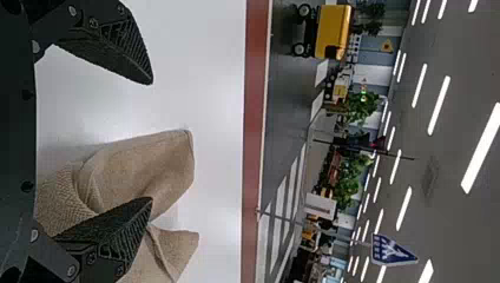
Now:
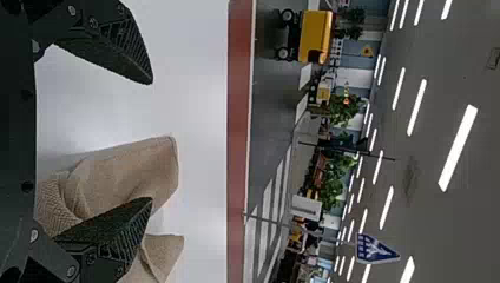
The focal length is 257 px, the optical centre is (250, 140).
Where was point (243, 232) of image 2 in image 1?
[256, 229]
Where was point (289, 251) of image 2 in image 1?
[302, 249]
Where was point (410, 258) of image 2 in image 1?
[429, 262]
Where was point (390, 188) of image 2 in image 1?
[409, 188]
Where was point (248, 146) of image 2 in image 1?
[262, 143]
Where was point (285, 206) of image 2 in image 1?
[299, 204]
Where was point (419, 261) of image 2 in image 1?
[438, 264]
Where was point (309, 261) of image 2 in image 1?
[322, 260]
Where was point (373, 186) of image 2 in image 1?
[390, 186]
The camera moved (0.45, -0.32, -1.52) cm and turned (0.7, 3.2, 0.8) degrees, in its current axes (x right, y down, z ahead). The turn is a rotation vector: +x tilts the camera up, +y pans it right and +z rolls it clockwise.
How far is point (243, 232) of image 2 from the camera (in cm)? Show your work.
In image 1: (256, 229)
Lens distortion: small
Corrected for the turn = (256, 229) rotated by (-0.7, -3.2, -0.8) degrees = (243, 233)
Disparity in y = 233 - 232 = 1 px, too small to triangulate
Depth: about 389.3 cm
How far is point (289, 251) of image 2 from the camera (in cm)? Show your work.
In image 1: (302, 249)
Lens distortion: small
Corrected for the turn = (302, 249) rotated by (-0.7, -3.2, -0.8) degrees = (289, 251)
Disparity in x = 289 - 289 = 0 px, too small to triangulate
Depth: about 902.5 cm
